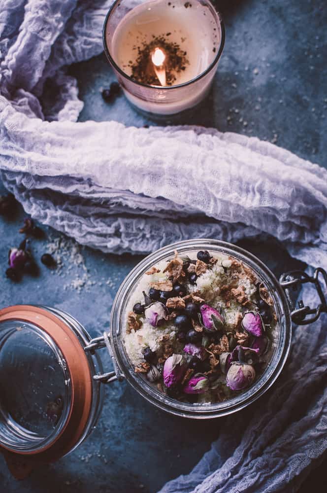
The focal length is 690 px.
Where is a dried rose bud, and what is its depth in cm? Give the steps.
Position in the image: (174, 369)
Edge pixels: (168, 386), (179, 354)
Size in the image = sqrt((179 - 168)^2 + (386 - 354)^2) = 34 px
True size: about 1.9 cm
Depth = focal length * true size / size in the image = 690 * 1.9 / 34 = 38.6 cm
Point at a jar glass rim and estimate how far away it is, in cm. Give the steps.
Position in the image: (242, 396)
Edge pixels: (111, 331), (289, 336)
Size in the image = sqrt((289 - 111)^2 + (336 - 331)^2) = 178 px
True size: about 10.3 cm
Depth = focal length * true size / size in the image = 690 * 10.3 / 178 = 39.9 cm
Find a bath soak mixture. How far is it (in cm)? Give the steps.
Position in the image: (200, 327)
Edge pixels: (124, 320), (275, 334)
Size in the image = sqrt((275 - 124)^2 + (334 - 320)^2) = 152 px
True size: about 8.4 cm
Depth = focal length * true size / size in the image = 690 * 8.4 / 152 = 38.1 cm
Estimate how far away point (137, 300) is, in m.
0.40
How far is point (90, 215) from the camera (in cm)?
46.0
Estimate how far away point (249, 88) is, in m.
0.47
